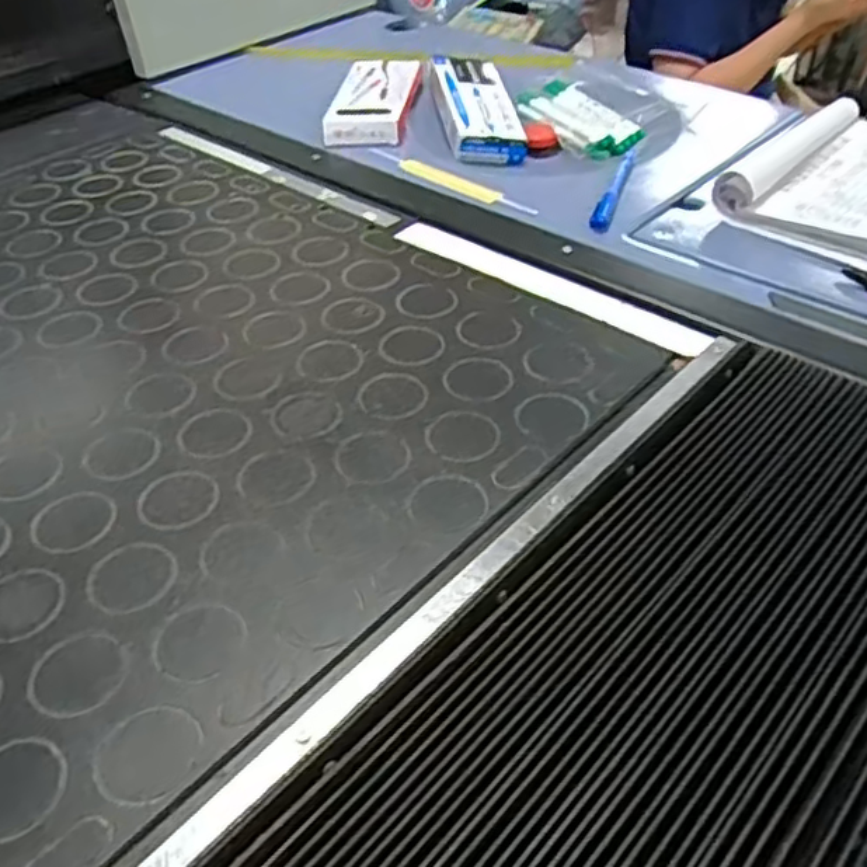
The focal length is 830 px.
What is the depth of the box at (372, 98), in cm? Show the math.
Edges: (324, 144), (420, 62)
Physical size across the line of sight ≈ 12.6 cm
Size in pixels = sqrt((420 - 324)^2 + (144 - 62)^2) = 126 px
Distance = focal length * physical size / size in pixels = 830 * 12.6 / 126 = 83.0 cm
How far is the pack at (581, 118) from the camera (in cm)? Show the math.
Edges: (529, 92), (624, 153)
Physical size across the line of sight ≈ 11.2 cm
Size in pixels = sqrt((624 - 529)^2 + (153 - 92)^2) = 113 px
Distance = focal length * physical size / size in pixels = 830 * 11.2 / 113 = 82.3 cm
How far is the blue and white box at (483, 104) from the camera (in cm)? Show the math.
Edges: (458, 57), (496, 166)
Physical size across the line of sight ≈ 11.3 cm
Size in pixels = sqrt((496 - 458)^2 + (166 - 57)^2) = 115 px
Distance = focal length * physical size / size in pixels = 830 * 11.3 / 115 = 81.6 cm
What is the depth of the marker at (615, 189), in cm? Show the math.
Edges: (633, 146), (595, 232)
Physical size across the line of sight ≈ 7.5 cm
Size in pixels = sqrt((633 - 595)^2 + (232 - 146)^2) = 94 px
Distance = focal length * physical size / size in pixels = 830 * 7.5 / 94 = 66.2 cm
